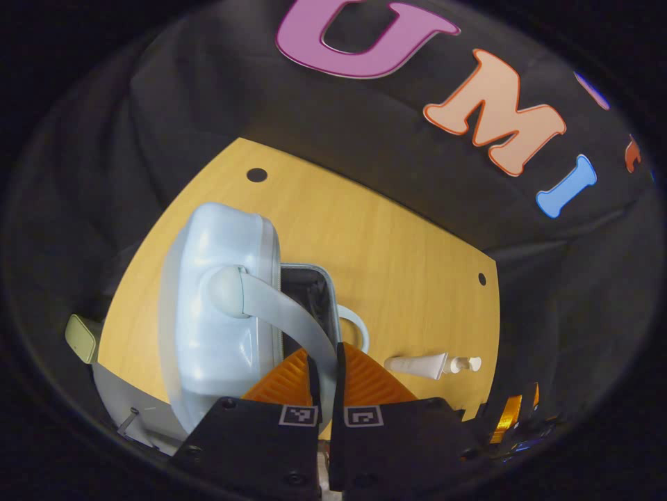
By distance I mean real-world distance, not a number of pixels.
measured distance pixel (183, 155) to pixel (373, 398)	33.5 inches
measured distance pixel (296, 378) to pixel (156, 179)	30.6 inches
measured distance pixel (190, 172) to pixel (174, 194)	4.4 inches
